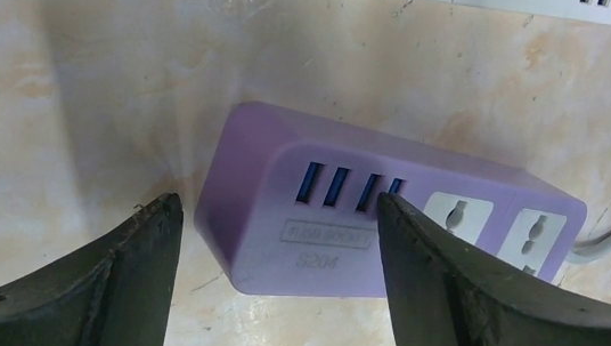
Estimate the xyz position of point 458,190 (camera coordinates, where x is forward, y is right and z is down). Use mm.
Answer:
(164, 50, 5)

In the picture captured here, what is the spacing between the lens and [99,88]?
4.94 inches

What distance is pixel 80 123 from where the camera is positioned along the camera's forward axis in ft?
0.417

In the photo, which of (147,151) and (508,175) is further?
(508,175)

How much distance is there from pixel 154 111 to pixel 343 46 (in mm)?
63

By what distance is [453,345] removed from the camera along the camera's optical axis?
89 millimetres

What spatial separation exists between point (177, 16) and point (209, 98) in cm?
2.5

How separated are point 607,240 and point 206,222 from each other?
0.251 m

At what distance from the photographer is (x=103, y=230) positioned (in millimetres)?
143

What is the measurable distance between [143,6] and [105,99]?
27 mm

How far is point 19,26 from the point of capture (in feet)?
0.363

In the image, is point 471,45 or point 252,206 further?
point 471,45

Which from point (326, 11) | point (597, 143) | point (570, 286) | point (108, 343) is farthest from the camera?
point (570, 286)

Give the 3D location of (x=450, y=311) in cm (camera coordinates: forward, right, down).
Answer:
(9.0, 2.6, 2.4)

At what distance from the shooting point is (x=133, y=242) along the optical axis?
0.102 metres

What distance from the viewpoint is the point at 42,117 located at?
0.399 ft

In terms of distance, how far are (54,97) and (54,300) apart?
0.225ft

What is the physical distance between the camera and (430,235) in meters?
0.110

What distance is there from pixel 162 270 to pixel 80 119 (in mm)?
45

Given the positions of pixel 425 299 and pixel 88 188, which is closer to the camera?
pixel 425 299

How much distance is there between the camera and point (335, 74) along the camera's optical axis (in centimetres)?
15.9

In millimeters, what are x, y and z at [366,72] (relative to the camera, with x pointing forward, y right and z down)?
(165, 20, -34)

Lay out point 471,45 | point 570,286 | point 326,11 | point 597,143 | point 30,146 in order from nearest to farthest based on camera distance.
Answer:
1. point 30,146
2. point 326,11
3. point 471,45
4. point 597,143
5. point 570,286
